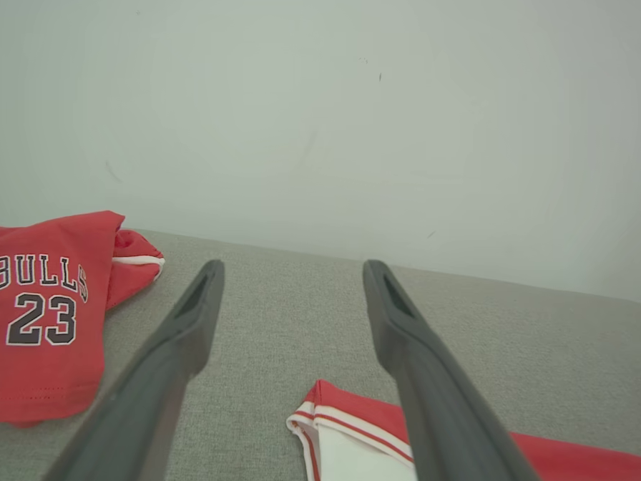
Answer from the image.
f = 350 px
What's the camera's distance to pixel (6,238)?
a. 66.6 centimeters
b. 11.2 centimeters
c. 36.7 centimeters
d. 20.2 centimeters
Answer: d
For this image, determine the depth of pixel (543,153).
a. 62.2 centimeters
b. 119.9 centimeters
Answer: a
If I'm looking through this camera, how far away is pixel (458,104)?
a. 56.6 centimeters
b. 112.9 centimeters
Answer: a
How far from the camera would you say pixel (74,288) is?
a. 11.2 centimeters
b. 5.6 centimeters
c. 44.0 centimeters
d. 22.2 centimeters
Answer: d
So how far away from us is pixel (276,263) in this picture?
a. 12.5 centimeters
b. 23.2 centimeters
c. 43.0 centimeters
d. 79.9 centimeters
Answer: c
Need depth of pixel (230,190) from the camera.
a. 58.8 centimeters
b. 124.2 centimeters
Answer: a
